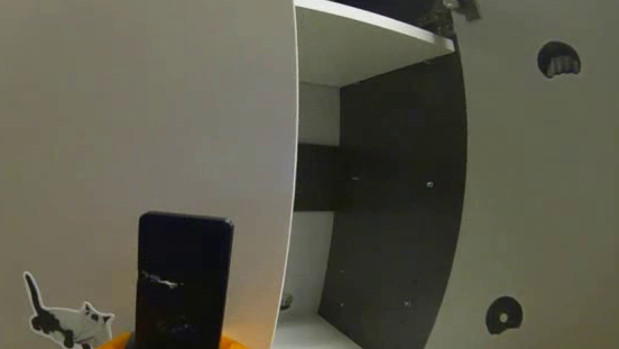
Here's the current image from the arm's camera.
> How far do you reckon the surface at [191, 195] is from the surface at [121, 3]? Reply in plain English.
About 0.108 m apart.
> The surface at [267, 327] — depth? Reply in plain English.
Roughly 0.149 m from the viewpoint.
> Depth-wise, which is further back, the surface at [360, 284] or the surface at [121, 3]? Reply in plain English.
The surface at [360, 284] sits farther back.
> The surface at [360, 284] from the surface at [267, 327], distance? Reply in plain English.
Just about 0.202 m.
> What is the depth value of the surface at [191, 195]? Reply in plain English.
Estimated at 0.148 m.
